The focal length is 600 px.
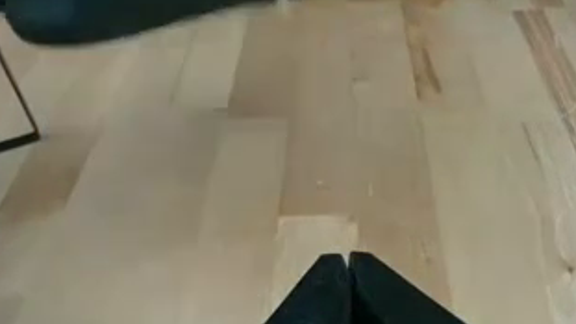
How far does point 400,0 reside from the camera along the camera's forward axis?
56.0 cm

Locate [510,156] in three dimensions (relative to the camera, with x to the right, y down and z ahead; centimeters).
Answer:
(14.3, -0.3, 38.5)

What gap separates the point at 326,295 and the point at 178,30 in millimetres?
505

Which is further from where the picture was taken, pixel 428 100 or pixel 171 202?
pixel 428 100

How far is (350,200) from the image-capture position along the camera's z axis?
1.211 feet

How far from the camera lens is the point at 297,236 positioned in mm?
352

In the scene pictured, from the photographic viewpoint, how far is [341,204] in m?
0.37

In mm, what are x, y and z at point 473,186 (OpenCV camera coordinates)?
(114, 15, 368)

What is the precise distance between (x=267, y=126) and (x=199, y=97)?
7.1 centimetres

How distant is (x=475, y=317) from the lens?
0.977 feet

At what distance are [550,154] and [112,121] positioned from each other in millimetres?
313

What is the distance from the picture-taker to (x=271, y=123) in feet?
1.43

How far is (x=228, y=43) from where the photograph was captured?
1.743ft

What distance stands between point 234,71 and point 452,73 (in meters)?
0.17

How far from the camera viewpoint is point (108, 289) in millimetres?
336

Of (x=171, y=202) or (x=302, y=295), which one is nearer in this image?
(x=302, y=295)

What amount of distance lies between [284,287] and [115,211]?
0.13 metres

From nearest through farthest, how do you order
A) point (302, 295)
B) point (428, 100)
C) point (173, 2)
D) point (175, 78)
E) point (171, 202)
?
point (302, 295), point (173, 2), point (171, 202), point (428, 100), point (175, 78)

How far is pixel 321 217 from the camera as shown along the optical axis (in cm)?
36.1

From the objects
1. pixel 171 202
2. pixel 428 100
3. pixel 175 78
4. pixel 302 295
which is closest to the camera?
pixel 302 295

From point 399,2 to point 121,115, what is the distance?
273 mm

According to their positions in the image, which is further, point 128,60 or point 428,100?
point 128,60

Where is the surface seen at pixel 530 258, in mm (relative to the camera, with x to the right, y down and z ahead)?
(131, 52, 321)
